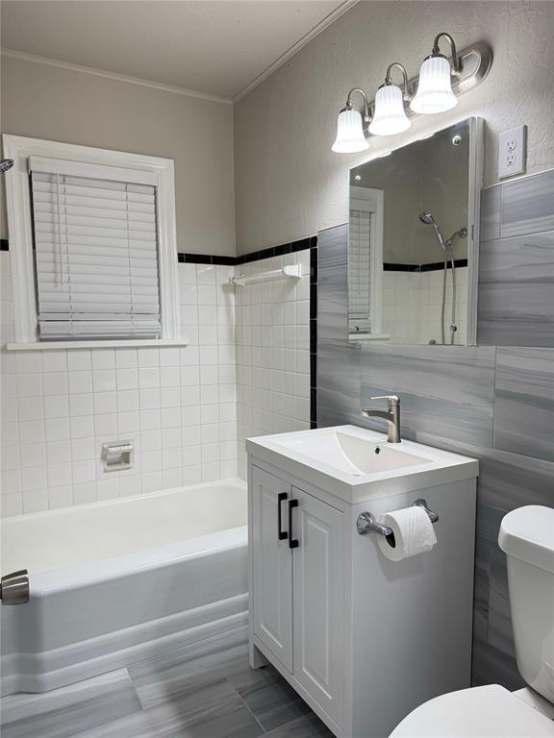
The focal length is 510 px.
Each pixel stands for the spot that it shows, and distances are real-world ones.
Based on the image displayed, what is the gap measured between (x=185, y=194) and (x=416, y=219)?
5.17 feet

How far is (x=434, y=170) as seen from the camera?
5.47ft

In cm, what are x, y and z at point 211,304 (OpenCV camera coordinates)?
(-39, -38, 299)

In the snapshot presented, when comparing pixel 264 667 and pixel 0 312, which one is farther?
pixel 0 312

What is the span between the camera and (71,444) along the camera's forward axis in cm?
265

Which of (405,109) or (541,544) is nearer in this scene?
(541,544)

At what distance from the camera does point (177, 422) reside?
294 cm

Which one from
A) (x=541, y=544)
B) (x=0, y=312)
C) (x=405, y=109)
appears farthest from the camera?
(x=0, y=312)

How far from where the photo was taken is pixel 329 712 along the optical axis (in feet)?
4.85

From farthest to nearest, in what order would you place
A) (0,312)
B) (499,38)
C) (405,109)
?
(0,312)
(405,109)
(499,38)

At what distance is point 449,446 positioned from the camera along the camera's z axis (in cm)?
169

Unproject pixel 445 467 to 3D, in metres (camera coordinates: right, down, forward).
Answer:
(0.50, 0.29, 1.50)

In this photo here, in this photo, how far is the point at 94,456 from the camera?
8.91ft

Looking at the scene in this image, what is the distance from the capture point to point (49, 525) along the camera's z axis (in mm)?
2557

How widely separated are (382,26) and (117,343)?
1.87 meters

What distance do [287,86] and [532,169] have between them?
1.50 m

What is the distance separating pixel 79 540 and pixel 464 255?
2.27 metres

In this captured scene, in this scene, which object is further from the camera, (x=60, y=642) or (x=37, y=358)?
(x=37, y=358)

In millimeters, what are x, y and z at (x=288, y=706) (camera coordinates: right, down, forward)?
(38, 1161, 1746)

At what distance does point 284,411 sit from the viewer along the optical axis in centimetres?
264

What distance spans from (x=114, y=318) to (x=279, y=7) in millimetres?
1623

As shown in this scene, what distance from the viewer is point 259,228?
2.78 m

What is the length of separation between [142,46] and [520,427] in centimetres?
230
